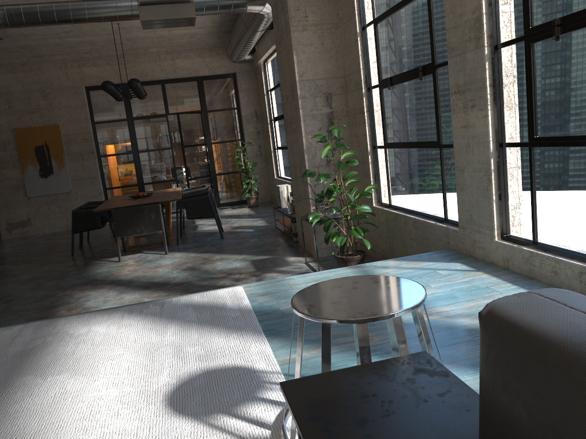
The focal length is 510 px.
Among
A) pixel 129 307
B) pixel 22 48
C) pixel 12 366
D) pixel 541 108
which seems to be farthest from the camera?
pixel 22 48

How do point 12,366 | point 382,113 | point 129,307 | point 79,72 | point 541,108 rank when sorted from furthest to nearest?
point 79,72 → point 382,113 → point 129,307 → point 541,108 → point 12,366

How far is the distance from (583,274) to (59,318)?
323 centimetres

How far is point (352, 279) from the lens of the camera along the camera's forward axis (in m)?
1.87

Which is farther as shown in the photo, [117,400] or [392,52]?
[392,52]

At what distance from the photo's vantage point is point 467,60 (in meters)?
3.45

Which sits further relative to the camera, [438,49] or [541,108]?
[438,49]

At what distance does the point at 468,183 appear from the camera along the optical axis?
3674mm

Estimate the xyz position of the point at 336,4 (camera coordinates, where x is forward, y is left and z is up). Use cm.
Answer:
(582, -50, 247)

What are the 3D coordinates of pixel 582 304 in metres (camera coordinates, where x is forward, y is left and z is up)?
(0.85, -0.48, -0.14)

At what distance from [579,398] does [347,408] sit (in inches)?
23.1

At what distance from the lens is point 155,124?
1182cm

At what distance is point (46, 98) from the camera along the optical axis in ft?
36.2

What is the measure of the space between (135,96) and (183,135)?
2.28 meters

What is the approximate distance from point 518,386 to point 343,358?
1.57 metres

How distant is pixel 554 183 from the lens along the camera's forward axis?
9.58 ft

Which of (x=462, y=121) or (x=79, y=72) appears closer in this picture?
(x=462, y=121)

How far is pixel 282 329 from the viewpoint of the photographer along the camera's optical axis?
276cm

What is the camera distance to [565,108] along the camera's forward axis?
108 inches

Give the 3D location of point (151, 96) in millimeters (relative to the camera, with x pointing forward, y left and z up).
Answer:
(11722, 3258, 2835)

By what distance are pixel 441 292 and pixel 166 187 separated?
9.89 m

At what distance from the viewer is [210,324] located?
295 centimetres

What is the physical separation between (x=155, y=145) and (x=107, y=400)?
10321mm
